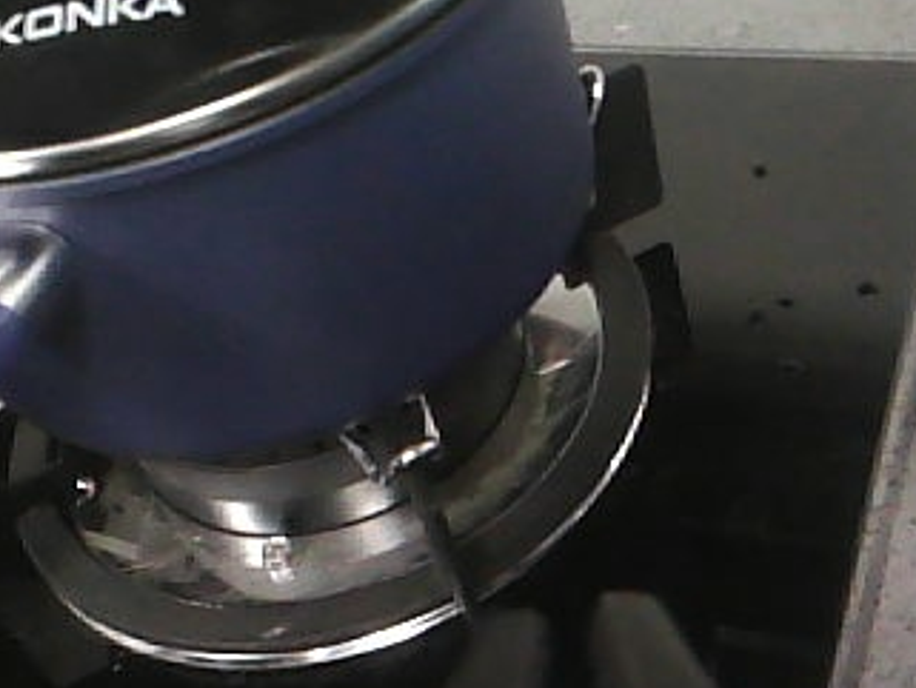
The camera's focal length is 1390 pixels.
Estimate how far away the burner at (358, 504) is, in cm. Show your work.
Actual size: about 14.9 cm
Opposite edges: (95, 628), (648, 369)
Size in pixels = sqrt((648 - 95)^2 + (628 - 369)^2) = 611 px
Distance = focal length * actual size / size in pixels = 1390 * 14.9 / 611 = 33.9 cm
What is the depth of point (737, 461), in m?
0.344
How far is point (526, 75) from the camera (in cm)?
26.8
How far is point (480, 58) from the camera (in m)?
0.254
